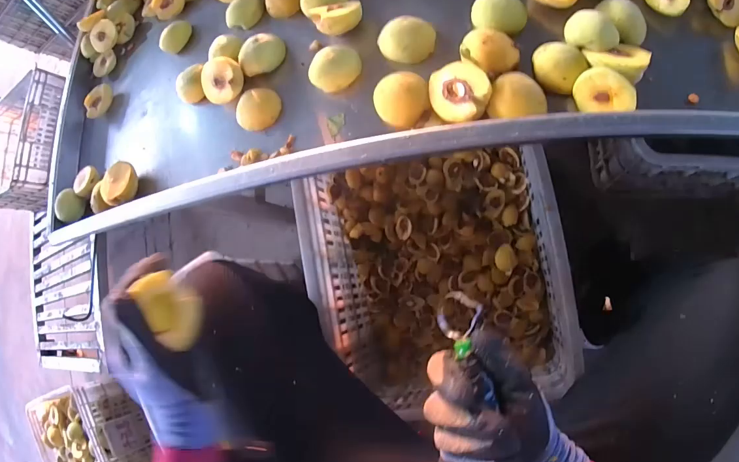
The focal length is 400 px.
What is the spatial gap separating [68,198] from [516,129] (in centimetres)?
66.5

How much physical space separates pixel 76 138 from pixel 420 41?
664mm

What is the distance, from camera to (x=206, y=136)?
1.629 ft

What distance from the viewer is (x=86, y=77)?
61.7cm

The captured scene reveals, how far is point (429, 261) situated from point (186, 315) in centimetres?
45.4

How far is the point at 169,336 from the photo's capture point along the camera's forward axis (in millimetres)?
269

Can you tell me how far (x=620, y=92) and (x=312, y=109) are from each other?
1.086 ft

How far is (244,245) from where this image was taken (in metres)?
0.92

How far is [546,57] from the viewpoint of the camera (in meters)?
0.34

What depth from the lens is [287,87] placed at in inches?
18.59

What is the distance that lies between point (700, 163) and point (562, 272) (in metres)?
0.29

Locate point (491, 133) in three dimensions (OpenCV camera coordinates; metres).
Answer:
(0.104, -0.086, 0.328)

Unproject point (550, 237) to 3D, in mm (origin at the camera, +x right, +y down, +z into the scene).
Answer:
(230, 3, 476)

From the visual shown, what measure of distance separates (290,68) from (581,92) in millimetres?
340

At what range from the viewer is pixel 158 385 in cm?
24.6

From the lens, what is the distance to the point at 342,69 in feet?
1.38

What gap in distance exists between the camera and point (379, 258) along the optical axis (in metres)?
0.70

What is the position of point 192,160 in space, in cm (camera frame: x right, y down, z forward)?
(-23.8, -10.0, 50.1)
